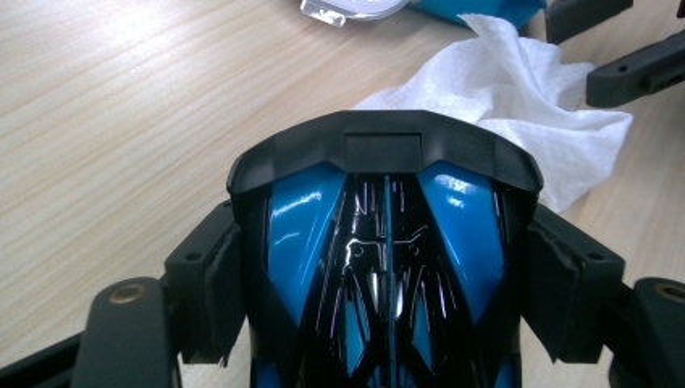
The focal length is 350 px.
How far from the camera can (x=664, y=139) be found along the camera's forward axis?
203 mm

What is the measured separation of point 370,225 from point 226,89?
0.465ft

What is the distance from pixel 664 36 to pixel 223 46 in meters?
0.309

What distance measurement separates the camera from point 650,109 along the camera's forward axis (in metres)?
0.214

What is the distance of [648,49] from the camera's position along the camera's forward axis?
143mm

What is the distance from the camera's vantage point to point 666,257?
165mm

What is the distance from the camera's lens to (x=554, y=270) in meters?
0.069

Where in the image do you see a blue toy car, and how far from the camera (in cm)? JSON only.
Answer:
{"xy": [388, 267], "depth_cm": 7.6}

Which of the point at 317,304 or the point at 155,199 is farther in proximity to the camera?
the point at 155,199

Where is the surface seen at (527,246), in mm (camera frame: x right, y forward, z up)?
(41, 78, -12)

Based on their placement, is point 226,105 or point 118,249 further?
point 226,105

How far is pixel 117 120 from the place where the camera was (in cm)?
16.8

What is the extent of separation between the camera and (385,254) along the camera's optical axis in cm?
7.6

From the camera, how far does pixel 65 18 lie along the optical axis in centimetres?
19.6

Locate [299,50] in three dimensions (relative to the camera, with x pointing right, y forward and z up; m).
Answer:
(-0.025, 0.204, 0.084)

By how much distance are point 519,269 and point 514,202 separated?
1.5cm

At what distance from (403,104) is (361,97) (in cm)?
2.4

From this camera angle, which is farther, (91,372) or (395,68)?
(395,68)
